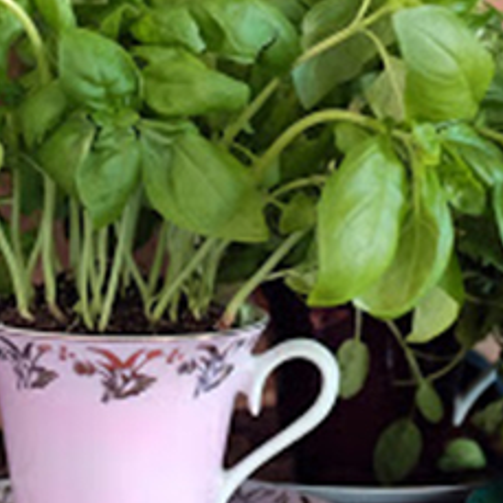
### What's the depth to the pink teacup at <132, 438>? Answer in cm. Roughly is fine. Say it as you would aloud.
seventy-two centimetres

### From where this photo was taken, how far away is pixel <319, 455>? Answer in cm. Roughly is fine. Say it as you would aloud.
eighty-six centimetres

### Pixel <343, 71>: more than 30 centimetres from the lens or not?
yep

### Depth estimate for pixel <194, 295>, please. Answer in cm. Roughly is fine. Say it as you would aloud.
seventy-five centimetres

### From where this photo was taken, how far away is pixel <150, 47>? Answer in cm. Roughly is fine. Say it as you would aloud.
sixty-nine centimetres

